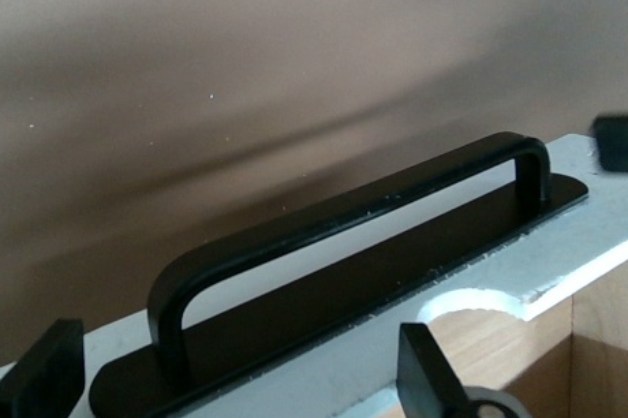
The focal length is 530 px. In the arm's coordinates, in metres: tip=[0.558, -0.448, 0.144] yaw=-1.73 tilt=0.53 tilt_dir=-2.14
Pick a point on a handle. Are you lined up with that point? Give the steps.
Handle: pixel (232, 256)
Where the gripper would land: (124, 179)
Gap right in the picture: about 0.003 m
Gap up in the picture: about 0.021 m (as if seen from straight overhead; perspective puts the point's pixel below the landing spot)
Picture right, in the arm's axes = (cos(yaw), sin(yaw)) = (cos(-1.73), sin(-1.73)) = (-0.159, -0.987)
Picture up, in the arm's axes = (-sin(yaw), cos(yaw)) = (0.987, -0.159)
Move = gap right * picture right + gap up * picture up = 0.003 * (-0.159, -0.987) + 0.021 * (0.987, -0.159) = (0.020, -0.006) m
Target = tip + move = (0.558, -0.448) + (0.020, -0.006) = (0.578, -0.454) m
Distance to move = sqrt(0.020^2 + (-0.006)^2) = 0.021 m
Lined up (within 0.02 m)? 0.021 >= 0.02, so no
